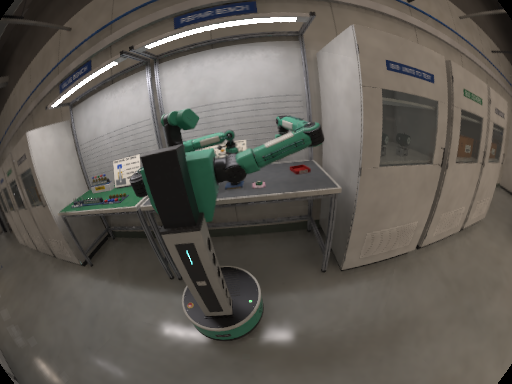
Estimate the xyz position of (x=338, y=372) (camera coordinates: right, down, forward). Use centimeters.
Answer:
(51.9, 113.6, 68.8)

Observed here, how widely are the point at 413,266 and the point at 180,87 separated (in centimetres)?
284.3

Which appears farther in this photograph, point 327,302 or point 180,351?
point 327,302

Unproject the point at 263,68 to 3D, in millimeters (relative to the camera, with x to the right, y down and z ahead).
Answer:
(66, -1084, 1384)

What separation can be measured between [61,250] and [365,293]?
367.8 cm

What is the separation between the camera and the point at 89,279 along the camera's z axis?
4.779 ft

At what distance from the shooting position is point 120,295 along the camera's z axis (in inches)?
52.62

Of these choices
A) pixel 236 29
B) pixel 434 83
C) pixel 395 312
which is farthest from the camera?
pixel 236 29

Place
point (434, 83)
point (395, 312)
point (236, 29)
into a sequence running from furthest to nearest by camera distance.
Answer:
1. point (236, 29)
2. point (395, 312)
3. point (434, 83)

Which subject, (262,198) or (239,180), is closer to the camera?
(239,180)

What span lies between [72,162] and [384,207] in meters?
3.479

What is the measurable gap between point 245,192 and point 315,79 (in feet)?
4.059

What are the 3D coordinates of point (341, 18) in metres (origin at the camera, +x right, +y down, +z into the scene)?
(0.848, -1.721, 1.125)

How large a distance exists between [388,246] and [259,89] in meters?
1.799

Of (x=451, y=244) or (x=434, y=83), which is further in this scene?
(x=451, y=244)

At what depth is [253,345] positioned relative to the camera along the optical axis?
0.981 metres

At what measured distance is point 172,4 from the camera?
1.049m

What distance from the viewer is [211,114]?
1.564 metres

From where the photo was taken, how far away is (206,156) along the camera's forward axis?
72.2 cm

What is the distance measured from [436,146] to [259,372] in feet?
6.661

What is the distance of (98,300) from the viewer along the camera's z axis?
3.998 feet

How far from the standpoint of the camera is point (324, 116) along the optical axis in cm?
150.7

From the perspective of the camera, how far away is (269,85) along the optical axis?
1.452 metres
